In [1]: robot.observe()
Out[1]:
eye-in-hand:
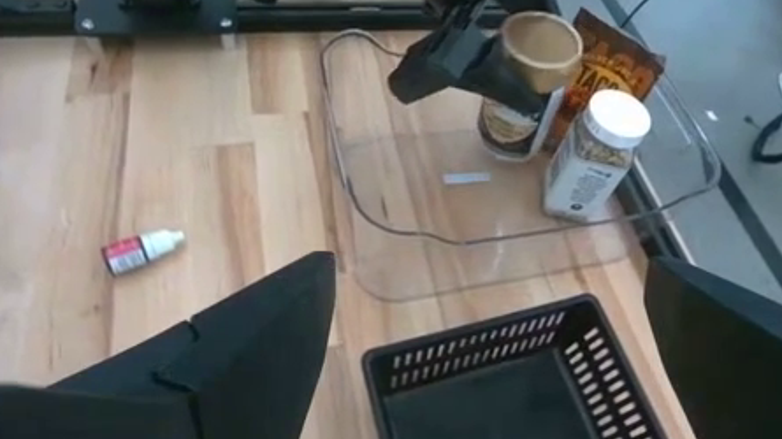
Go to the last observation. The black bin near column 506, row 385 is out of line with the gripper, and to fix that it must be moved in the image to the left.
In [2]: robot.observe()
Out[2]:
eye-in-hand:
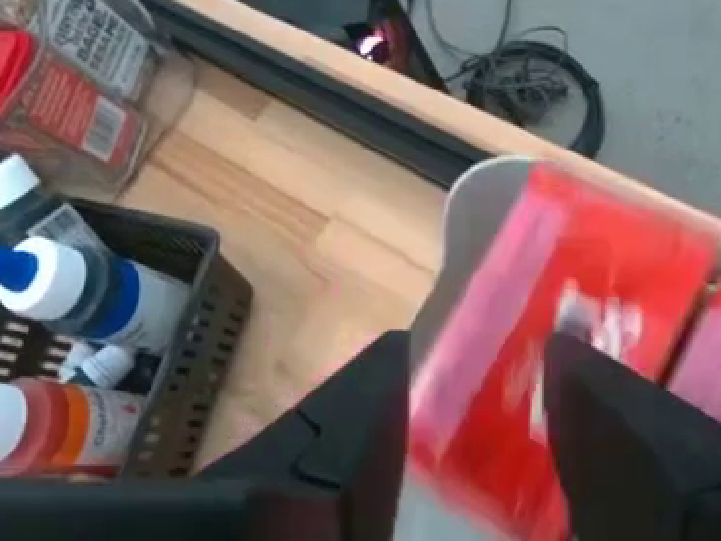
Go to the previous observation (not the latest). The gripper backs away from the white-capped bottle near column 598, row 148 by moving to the left.
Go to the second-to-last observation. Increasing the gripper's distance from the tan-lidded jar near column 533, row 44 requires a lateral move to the left.
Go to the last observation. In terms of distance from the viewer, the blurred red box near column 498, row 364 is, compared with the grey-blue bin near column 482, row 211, closer.
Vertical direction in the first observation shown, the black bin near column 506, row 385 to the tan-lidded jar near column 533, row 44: up.
